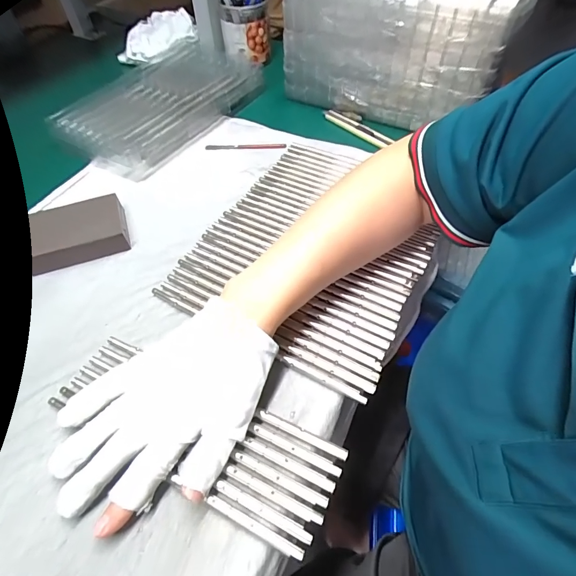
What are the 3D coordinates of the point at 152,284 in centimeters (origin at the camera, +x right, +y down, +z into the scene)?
(-13.0, -0.3, 35.6)

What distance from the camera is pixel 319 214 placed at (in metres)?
0.298

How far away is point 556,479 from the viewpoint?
16.1 centimetres

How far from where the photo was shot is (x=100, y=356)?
307mm

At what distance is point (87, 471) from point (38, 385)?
0.307 feet

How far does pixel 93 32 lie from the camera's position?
660 mm

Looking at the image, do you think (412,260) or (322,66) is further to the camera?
(322,66)

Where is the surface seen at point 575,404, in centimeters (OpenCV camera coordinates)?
(12.0, 4.8, 15.5)

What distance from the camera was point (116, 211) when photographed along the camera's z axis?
0.394m

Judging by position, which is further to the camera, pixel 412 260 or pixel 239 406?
pixel 412 260

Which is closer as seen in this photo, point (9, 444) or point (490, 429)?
point (490, 429)

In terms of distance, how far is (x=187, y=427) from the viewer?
249 mm

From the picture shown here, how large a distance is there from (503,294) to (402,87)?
357 mm

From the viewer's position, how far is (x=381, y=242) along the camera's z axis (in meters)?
0.313

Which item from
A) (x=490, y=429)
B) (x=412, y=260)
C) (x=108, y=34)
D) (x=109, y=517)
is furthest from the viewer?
(x=108, y=34)

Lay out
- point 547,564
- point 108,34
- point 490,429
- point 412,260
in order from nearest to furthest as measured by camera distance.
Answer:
point 547,564 < point 490,429 < point 412,260 < point 108,34

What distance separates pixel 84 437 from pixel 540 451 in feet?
0.895

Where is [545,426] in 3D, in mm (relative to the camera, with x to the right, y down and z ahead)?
(126, 68, 182)

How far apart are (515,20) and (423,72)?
0.095 metres

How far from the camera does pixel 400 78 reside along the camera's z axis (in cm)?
46.0

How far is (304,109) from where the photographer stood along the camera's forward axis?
0.552m

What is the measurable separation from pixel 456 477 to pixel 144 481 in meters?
0.185

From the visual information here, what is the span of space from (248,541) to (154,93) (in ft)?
1.804
